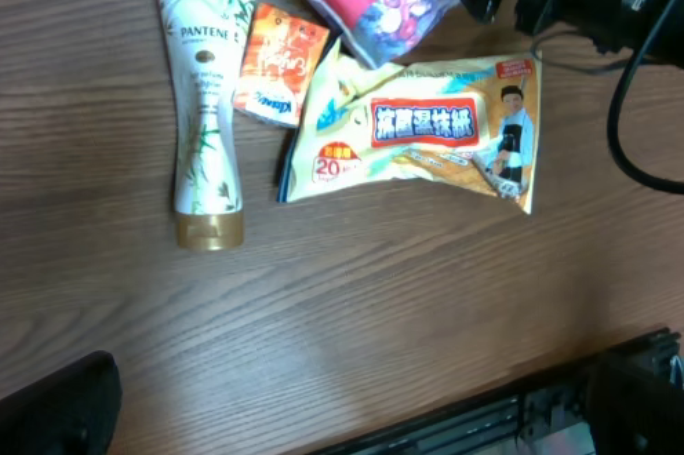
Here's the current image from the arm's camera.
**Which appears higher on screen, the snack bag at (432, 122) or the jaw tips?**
the snack bag at (432, 122)

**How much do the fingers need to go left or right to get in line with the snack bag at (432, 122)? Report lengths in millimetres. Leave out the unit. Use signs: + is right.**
67

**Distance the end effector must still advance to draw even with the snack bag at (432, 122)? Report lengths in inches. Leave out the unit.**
10.9

